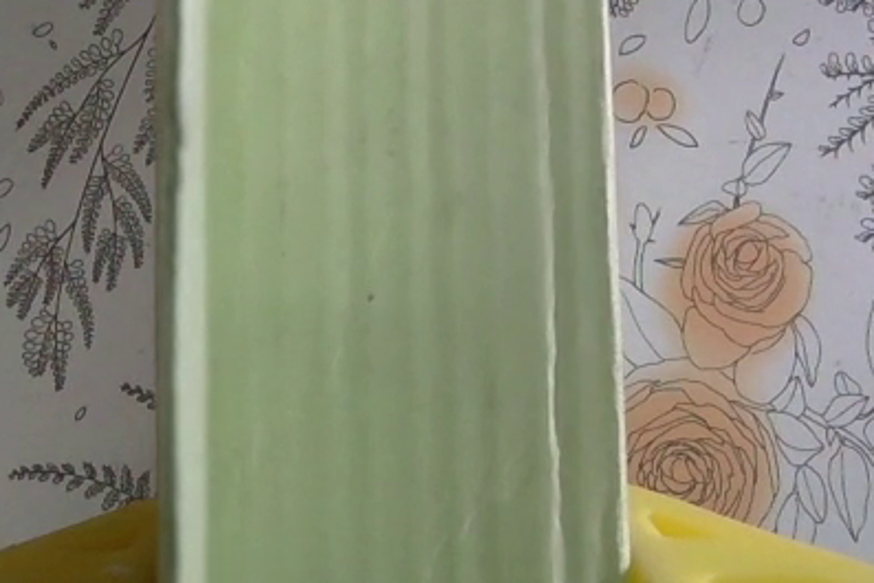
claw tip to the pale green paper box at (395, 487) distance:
2.8 centimetres
